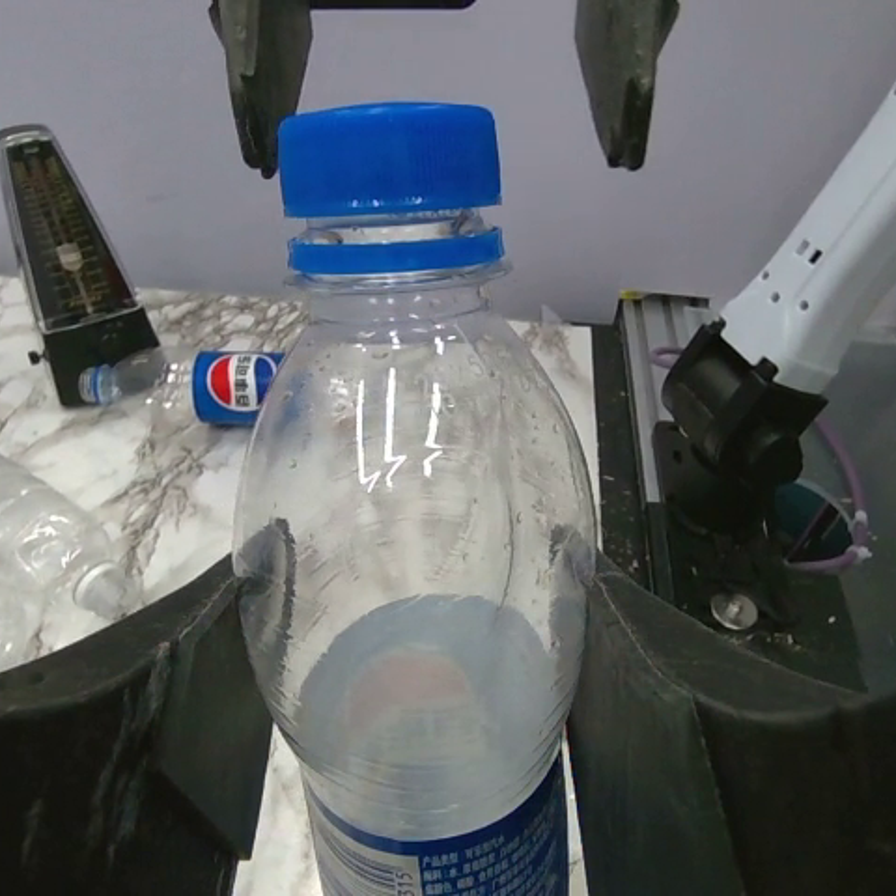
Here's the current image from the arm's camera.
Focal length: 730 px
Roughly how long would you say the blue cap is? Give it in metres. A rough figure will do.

0.03 metres.

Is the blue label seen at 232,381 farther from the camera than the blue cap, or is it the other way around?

The blue label.

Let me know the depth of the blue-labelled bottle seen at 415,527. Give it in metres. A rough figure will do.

0.09 metres.

